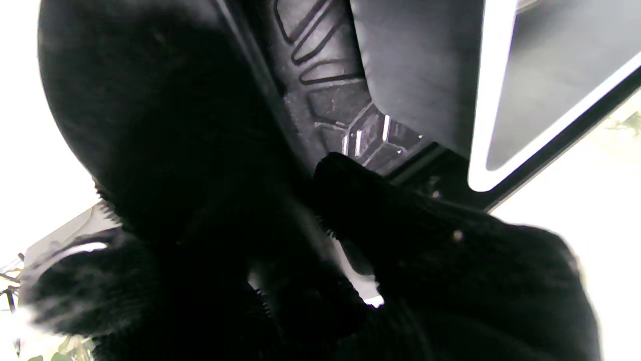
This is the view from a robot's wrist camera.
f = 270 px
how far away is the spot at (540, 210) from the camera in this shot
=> I'd estimate 0.54 m.
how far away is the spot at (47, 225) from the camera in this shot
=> I'd estimate 0.40 m.
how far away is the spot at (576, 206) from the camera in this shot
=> I'd estimate 0.54 m.
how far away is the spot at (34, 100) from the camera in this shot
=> I'd estimate 0.27 m.
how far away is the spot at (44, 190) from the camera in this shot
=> I'd estimate 0.36 m.
